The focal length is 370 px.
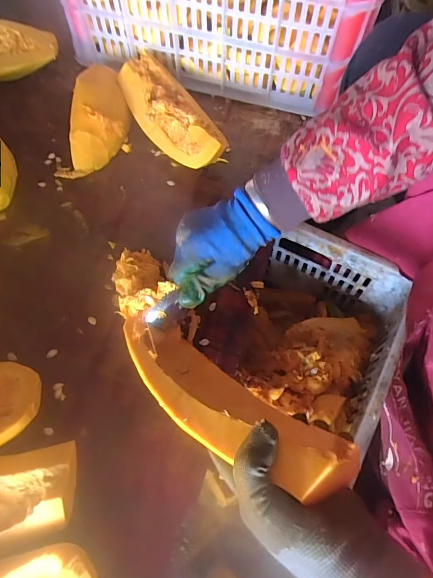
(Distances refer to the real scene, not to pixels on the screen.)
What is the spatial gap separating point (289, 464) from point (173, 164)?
0.458 metres

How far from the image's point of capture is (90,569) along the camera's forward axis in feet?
0.926

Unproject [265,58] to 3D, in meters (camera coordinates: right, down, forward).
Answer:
(0.077, -0.361, 0.587)

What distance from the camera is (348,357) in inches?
21.31

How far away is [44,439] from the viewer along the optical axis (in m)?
0.382

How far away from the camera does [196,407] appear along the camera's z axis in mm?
317

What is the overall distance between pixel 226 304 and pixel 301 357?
14.5 centimetres

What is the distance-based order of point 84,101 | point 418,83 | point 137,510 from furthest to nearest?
1. point 84,101
2. point 137,510
3. point 418,83

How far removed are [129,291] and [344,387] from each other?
1.080 ft

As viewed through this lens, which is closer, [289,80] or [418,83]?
[418,83]

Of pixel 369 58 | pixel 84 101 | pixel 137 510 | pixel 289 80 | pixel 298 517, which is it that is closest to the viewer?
pixel 298 517

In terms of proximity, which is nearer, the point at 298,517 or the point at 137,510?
the point at 298,517

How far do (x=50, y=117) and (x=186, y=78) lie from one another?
24.2 centimetres

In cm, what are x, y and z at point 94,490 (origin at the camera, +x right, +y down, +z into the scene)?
(-11.9, 19.7, 36.6)

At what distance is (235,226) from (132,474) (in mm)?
270

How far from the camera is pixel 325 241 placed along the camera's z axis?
1.845 ft

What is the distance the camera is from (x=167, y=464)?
1.246 ft

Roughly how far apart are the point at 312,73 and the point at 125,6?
310mm

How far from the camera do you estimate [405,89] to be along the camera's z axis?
0.283m

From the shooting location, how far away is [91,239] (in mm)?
510

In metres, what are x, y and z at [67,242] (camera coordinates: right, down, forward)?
(-0.200, -0.062, 0.503)

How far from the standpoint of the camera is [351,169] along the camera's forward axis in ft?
1.084

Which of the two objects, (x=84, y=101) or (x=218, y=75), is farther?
(x=218, y=75)
